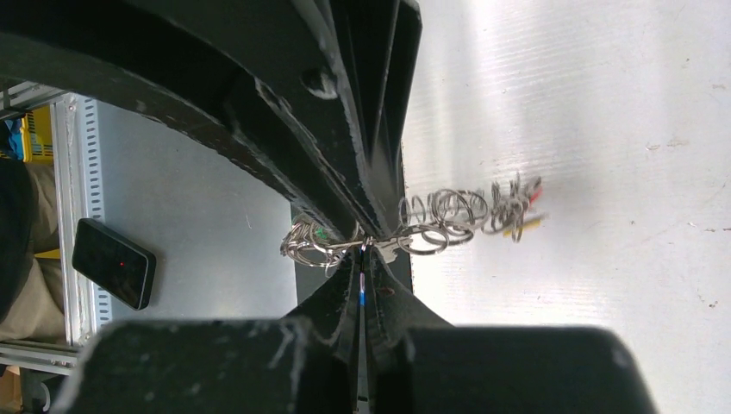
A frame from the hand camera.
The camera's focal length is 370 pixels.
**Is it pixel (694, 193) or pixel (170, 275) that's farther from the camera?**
pixel (170, 275)

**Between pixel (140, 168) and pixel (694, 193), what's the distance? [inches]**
23.2

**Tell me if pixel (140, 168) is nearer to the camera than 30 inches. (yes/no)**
yes

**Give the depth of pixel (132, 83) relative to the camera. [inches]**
3.0

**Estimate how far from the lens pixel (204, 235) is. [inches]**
17.9

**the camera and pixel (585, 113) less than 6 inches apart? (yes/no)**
no

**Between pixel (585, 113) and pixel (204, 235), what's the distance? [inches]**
16.4

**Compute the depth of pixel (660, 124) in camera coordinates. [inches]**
10.3

